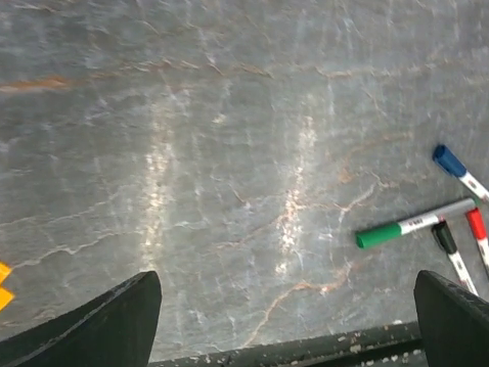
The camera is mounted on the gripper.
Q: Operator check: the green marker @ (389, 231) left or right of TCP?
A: Right.
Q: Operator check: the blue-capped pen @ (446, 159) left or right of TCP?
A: Right.
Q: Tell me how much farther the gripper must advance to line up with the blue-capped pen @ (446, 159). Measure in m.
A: About 0.192 m.
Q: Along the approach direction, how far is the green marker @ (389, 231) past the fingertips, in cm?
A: 14.1 cm ahead.
